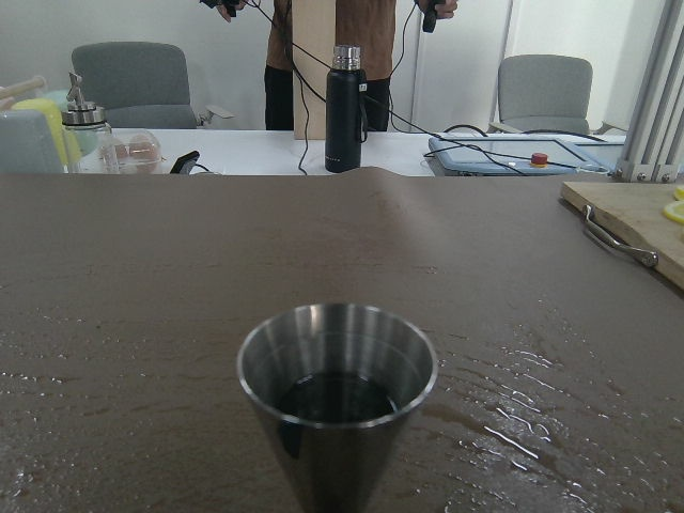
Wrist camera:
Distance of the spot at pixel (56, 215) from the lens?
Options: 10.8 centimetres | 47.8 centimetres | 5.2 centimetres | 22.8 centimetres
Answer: 47.8 centimetres
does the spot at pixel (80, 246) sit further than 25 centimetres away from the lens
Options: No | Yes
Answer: Yes
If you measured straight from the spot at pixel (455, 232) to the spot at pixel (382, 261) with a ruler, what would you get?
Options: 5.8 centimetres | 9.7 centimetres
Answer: 9.7 centimetres
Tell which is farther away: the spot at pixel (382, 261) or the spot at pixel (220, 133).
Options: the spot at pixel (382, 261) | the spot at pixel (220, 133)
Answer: the spot at pixel (220, 133)
